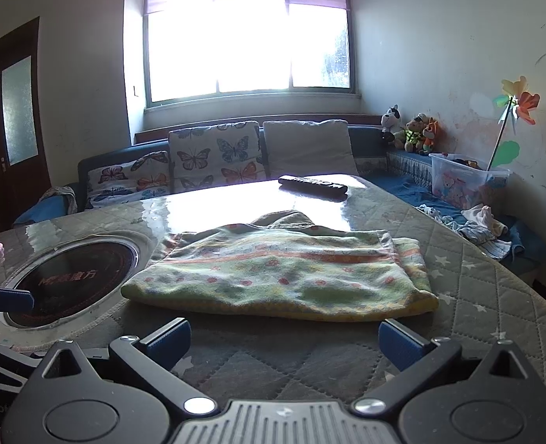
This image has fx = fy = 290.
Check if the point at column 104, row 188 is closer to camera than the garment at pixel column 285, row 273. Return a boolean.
False

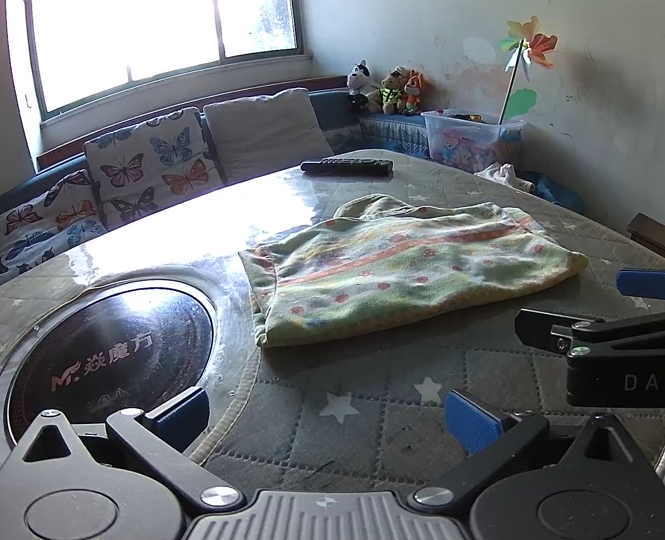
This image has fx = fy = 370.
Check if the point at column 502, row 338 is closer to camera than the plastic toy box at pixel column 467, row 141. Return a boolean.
True

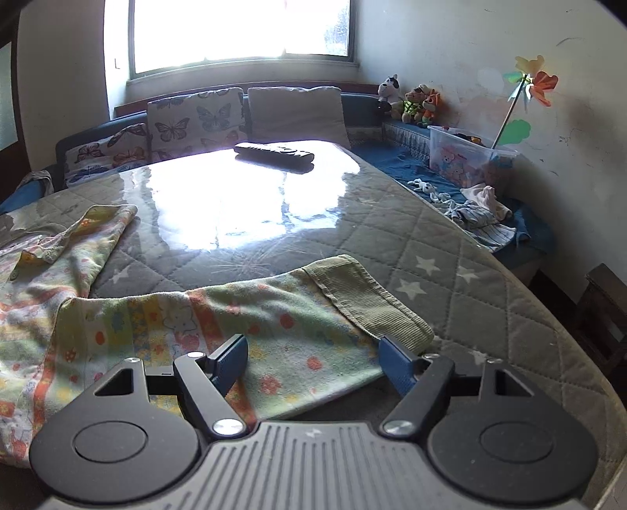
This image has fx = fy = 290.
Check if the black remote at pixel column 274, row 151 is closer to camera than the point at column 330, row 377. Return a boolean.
False

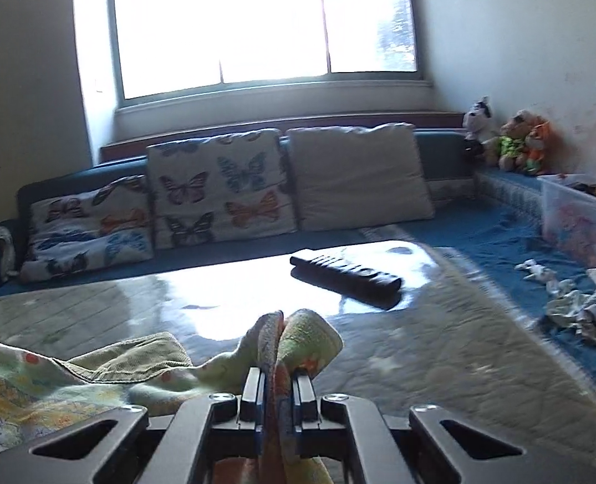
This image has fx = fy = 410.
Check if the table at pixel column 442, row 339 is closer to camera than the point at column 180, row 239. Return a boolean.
True

